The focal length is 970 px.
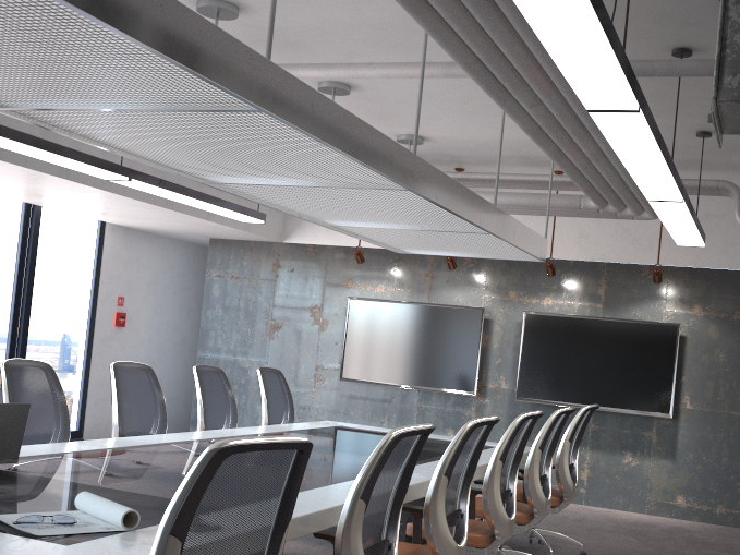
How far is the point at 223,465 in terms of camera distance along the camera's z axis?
2.66 metres

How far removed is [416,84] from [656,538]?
14.5ft

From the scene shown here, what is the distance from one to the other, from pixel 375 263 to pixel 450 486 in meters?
6.54

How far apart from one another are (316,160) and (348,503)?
196 cm

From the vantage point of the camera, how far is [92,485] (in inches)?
159

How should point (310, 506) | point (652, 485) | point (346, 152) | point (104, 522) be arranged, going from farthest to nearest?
point (652, 485)
point (346, 152)
point (310, 506)
point (104, 522)

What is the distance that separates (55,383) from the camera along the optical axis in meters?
5.72

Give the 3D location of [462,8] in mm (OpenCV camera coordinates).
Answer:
(377, -1088, 3953)

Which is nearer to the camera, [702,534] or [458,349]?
[702,534]

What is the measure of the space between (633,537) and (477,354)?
2.78 m

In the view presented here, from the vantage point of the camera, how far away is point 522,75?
4.70m

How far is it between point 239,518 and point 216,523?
0.29 feet

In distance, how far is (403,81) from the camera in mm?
7032

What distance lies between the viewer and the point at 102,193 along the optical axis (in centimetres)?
874

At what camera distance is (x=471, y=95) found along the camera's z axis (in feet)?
23.6

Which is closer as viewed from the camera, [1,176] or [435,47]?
[435,47]

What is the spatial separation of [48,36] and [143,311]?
9.29m

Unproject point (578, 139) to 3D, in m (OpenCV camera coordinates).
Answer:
(1.26, -0.84, 5.83)

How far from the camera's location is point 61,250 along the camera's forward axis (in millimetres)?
10856

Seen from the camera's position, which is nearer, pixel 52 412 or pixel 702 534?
pixel 52 412

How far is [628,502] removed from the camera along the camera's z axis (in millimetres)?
9646

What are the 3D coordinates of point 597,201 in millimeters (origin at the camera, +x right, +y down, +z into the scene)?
(1880, -630, 7928)

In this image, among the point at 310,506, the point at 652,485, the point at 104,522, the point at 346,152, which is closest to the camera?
the point at 104,522
